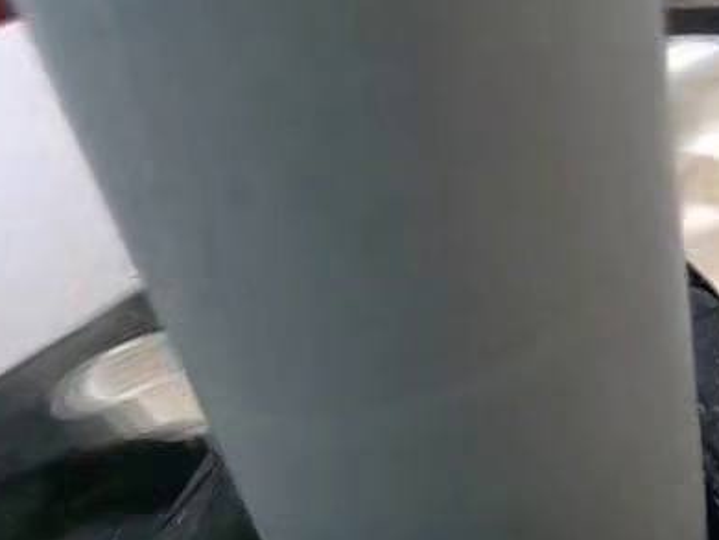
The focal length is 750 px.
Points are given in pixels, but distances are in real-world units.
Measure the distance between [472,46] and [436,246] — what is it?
0.013 meters

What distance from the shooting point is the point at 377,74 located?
0.044m

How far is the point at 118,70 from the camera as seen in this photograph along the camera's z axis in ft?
0.158

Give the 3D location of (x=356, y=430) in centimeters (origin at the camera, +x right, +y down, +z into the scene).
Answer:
(0.0, 1.1, 5.2)

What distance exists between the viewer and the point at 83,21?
47 mm

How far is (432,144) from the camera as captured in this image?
45mm

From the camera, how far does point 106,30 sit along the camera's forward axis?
0.047 meters

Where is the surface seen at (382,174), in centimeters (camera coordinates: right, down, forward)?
(0.1, -0.6, 4.6)

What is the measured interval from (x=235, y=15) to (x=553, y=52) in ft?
0.064

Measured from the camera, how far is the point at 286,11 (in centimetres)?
4.3

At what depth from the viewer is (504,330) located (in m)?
0.051

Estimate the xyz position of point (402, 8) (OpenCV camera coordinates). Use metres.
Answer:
(0.003, -0.015, 0.042)

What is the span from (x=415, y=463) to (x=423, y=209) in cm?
1.8

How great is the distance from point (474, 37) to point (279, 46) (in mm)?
12

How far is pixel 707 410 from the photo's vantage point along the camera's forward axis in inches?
2.41

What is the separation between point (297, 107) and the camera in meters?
0.045

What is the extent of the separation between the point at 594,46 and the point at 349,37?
16 millimetres
